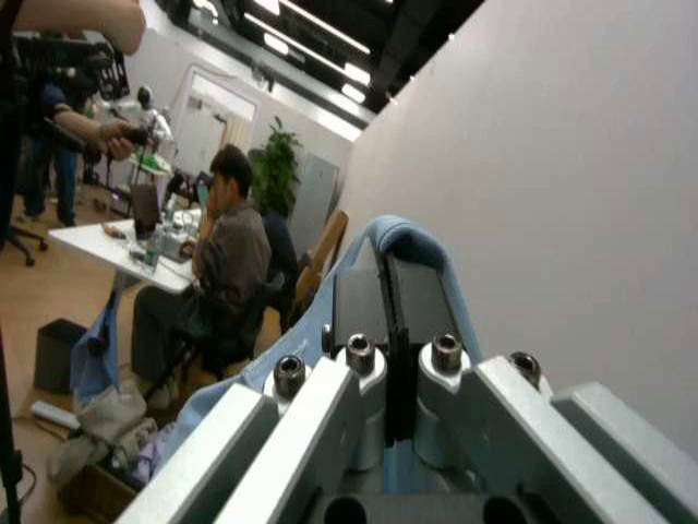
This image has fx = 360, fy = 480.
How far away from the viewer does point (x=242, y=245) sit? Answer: The depth is 1.92 metres.
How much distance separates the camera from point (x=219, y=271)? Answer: It's about 1.91 metres away.
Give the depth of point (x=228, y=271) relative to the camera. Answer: Point (x=228, y=271) sits about 1.92 metres away.
